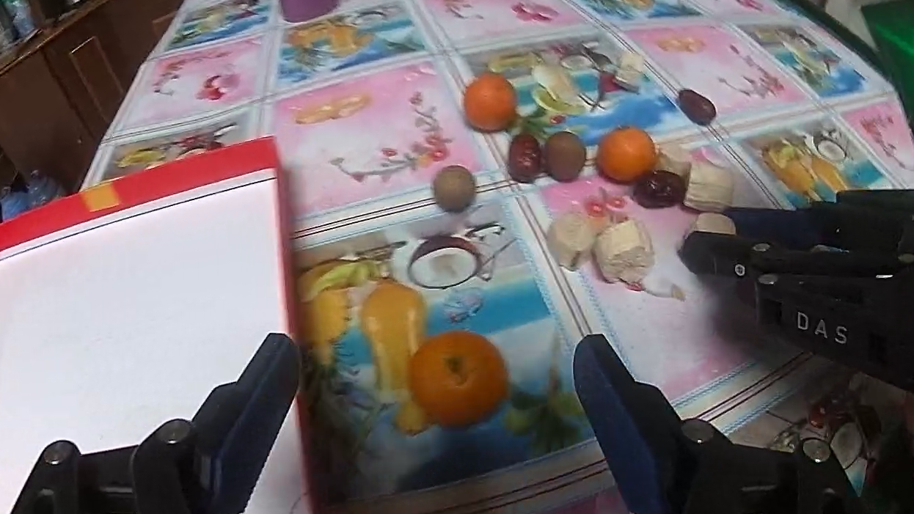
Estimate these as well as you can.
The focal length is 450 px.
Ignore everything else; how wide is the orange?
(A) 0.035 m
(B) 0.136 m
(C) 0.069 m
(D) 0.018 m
(A)
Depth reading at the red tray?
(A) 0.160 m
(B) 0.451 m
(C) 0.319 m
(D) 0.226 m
(D)
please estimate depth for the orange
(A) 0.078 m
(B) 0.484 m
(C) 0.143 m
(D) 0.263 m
(C)
